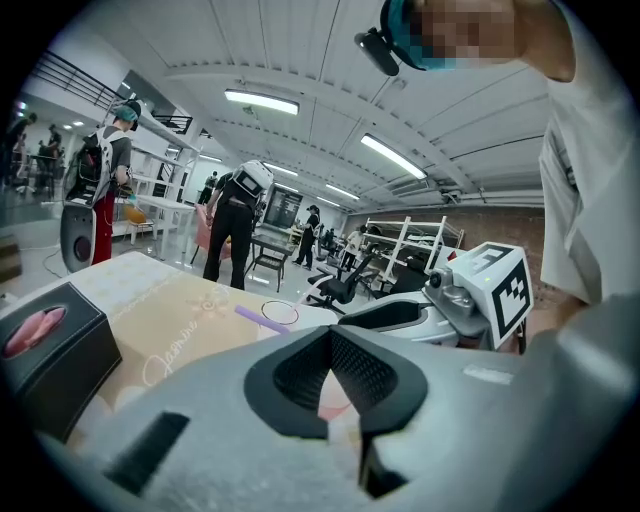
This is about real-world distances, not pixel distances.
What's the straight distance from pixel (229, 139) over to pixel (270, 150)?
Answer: Approximately 4.8 feet
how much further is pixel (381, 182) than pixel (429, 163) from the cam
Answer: Approximately 5.0 feet
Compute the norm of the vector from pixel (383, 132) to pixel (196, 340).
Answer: Approximately 10.1 feet
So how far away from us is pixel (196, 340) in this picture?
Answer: Approximately 0.7 feet
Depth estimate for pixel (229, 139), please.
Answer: Approximately 12.0 feet
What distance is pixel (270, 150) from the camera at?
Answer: Approximately 13.0 feet
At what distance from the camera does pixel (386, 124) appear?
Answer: Approximately 5.2 feet
